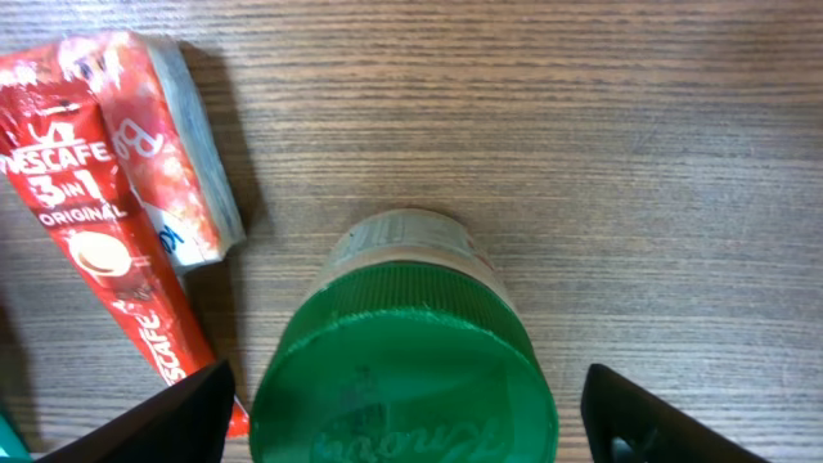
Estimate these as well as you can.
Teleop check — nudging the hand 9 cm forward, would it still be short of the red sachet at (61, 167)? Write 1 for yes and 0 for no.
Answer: 0
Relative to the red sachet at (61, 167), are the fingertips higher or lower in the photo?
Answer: lower
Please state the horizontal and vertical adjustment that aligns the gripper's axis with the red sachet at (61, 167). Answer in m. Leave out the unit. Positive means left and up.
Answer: [0.096, 0.039]
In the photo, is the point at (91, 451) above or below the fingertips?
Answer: below
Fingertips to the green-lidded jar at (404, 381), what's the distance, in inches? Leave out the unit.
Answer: 0.6
